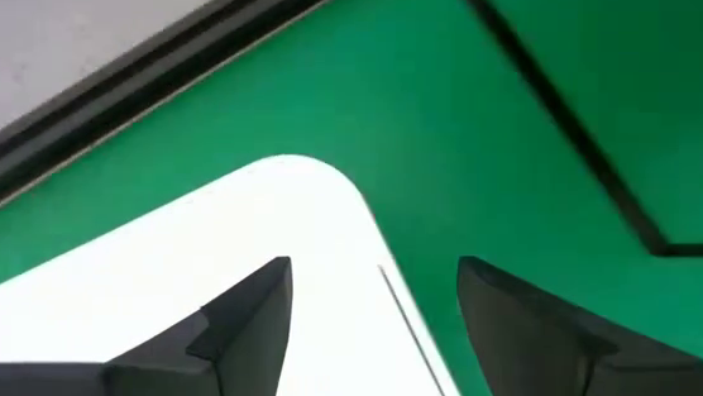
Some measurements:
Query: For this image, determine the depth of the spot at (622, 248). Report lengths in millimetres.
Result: 201 millimetres
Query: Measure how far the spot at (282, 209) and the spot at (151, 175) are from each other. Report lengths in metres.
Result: 0.071 metres
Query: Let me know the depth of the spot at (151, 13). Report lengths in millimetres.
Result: 215 millimetres
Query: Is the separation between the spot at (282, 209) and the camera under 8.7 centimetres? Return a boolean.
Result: False
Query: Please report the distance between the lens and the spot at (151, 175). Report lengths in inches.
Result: 8.0 inches
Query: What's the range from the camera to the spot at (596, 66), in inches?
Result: 8.4 inches
